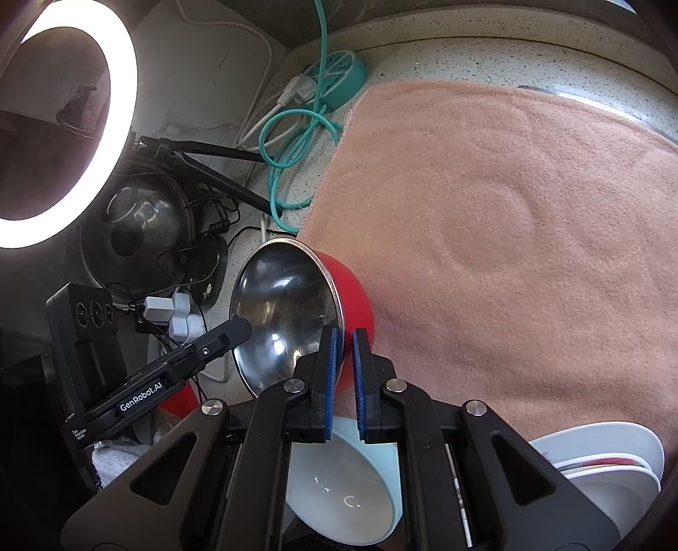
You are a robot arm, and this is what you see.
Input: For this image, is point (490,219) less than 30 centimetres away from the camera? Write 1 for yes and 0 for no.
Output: 1
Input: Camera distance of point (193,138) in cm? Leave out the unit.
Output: 32.4
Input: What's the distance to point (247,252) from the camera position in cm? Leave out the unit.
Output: 36.7
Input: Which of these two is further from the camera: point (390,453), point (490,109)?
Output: point (490,109)
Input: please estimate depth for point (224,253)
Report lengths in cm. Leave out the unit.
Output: 40.5
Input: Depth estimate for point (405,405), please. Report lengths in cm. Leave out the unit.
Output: 6.9
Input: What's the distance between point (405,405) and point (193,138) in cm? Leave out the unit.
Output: 43.0
